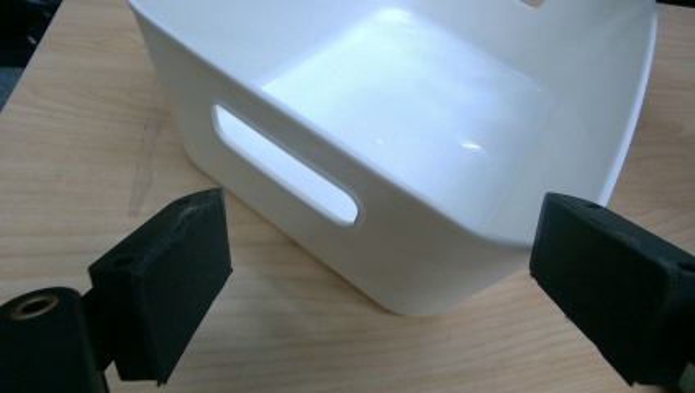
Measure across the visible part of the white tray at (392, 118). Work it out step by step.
True span ≈ 19.7 cm
Opposite edges: (192, 157), (623, 157)
Span in pixels = 623 - 192 = 431 px
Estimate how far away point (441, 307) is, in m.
0.165
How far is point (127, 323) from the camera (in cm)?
6.2
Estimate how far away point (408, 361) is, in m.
0.167
